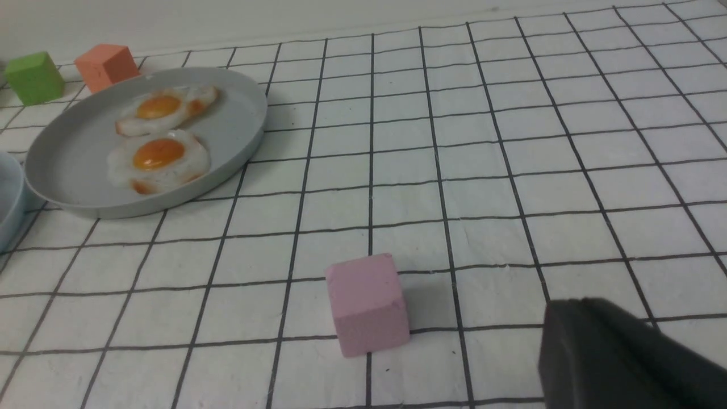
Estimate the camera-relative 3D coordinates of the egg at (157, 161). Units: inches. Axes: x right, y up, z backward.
(-6.4, 1.6, -15.3)
